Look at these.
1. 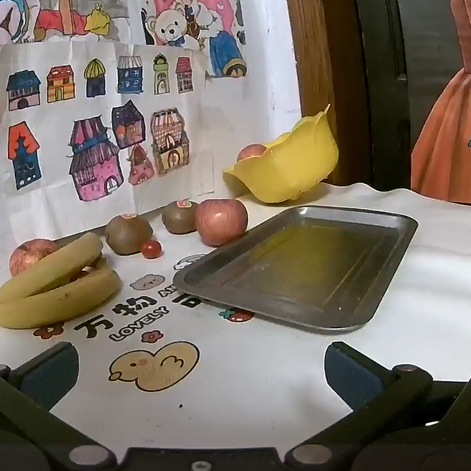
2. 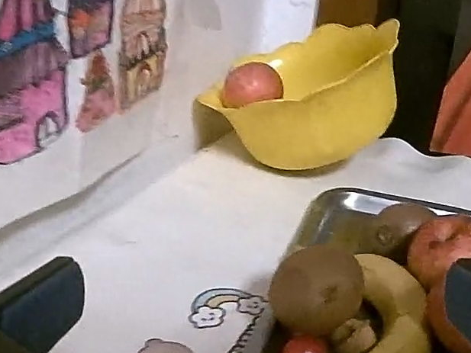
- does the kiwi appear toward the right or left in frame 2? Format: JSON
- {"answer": "right"}
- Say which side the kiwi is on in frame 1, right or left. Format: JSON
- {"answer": "left"}
